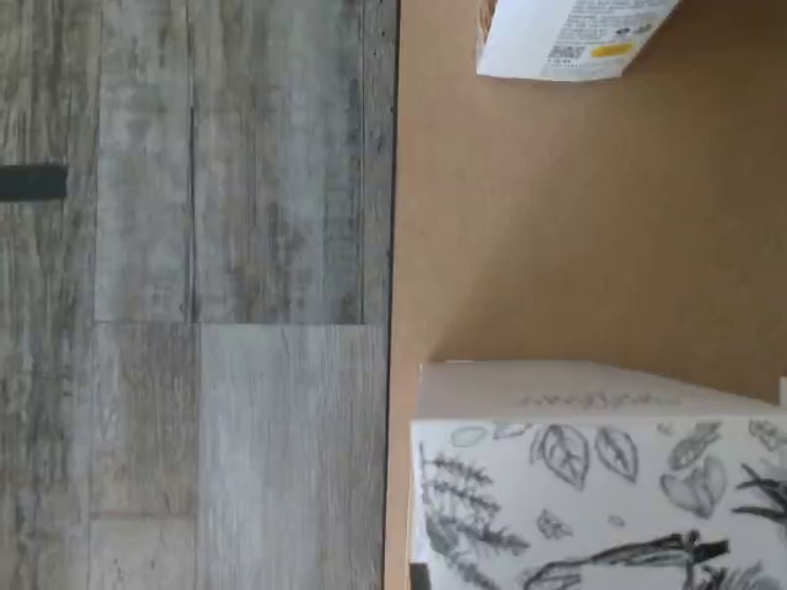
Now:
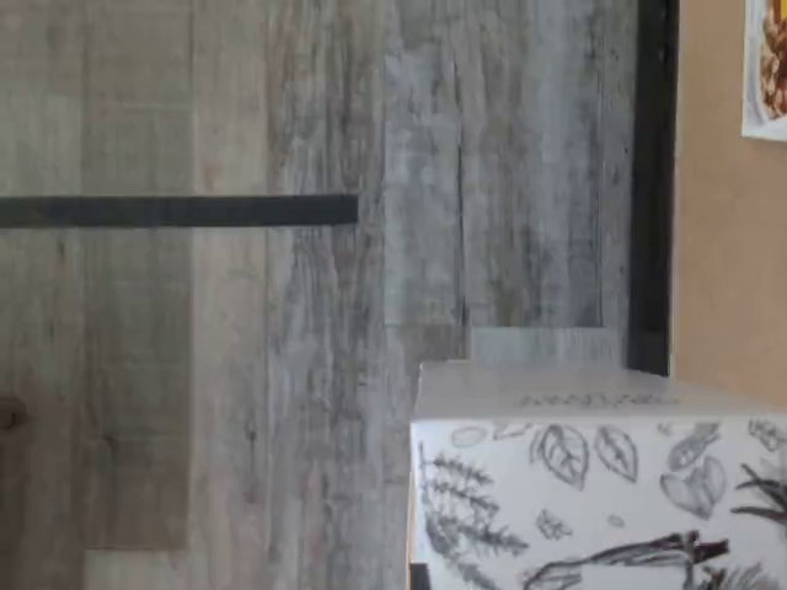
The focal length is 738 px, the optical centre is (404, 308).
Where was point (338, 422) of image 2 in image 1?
[37, 440]
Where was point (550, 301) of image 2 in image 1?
[301, 292]
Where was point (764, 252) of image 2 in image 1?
[504, 218]
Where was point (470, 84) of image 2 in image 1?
[204, 32]
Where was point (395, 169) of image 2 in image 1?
[113, 132]
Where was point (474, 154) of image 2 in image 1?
[208, 115]
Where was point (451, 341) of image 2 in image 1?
[178, 340]
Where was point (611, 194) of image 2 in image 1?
[375, 164]
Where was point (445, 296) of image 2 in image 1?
[171, 286]
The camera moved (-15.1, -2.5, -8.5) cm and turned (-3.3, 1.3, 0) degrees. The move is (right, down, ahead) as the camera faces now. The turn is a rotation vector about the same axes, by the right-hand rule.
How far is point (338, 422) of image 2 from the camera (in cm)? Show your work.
Match in image 1: (37, 440)
Lens distortion: small
Corrected for the turn = (37, 440) rotated by (3.3, -1.3, 0) degrees = (19, 398)
Disparity in x = 19 - 338 = -319 px
Pixels from centre = 19 - 404 = -385 px
Depth = (focal length × move right - pixels from centre × move ahead) / disparity = (738 × (-15.1) - (-385) × (-8.5)) / (-319) = (-11143.8 - 3272.5) / (-319) = -14416.3 / (-319) = 45.2 cm
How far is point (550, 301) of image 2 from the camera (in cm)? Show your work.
Match in image 1: (301, 292)
Lens distortion: small
Corrected for the turn = (301, 292) rotated by (3.3, -1.3, 0) degrees = (284, 249)
Disparity in x = 284 - 550 = -266 px
Pixels from centre = 284 - 404 = -120 px
Depth = (focal length × move right - pixels from centre × move ahead) / disparity = (738 × (-15.1) - (-120) × (-8.5)) / (-266) = (-11143.8 - 1020) / (-266) = -12163.8 / (-266) = 45.7 cm
